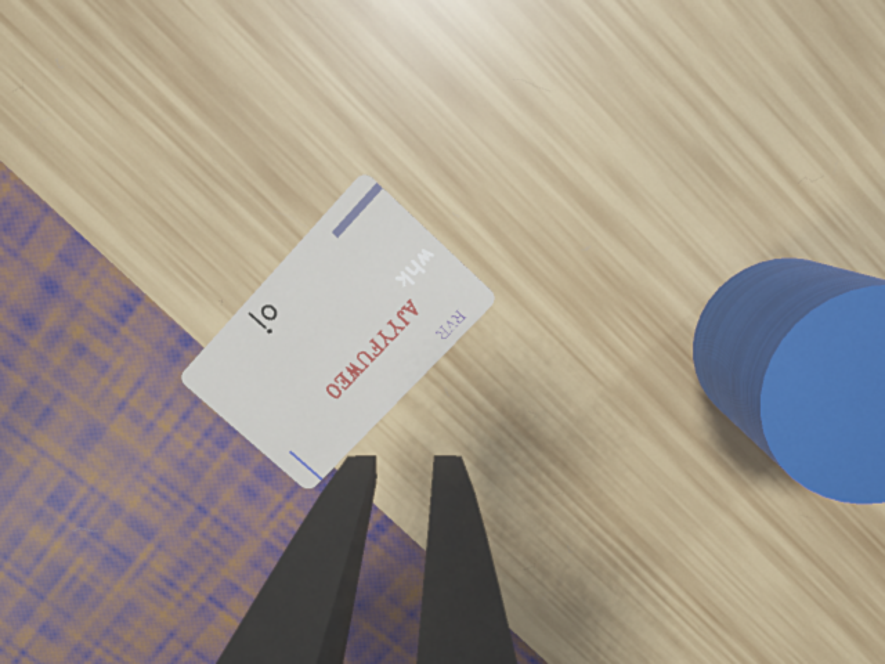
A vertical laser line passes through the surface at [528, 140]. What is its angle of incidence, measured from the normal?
0°
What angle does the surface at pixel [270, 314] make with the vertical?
90°
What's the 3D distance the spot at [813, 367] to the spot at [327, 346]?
0.132 meters
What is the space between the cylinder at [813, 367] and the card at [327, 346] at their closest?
0.060 meters
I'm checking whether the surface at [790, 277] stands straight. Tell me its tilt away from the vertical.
0°
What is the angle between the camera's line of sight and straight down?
12°
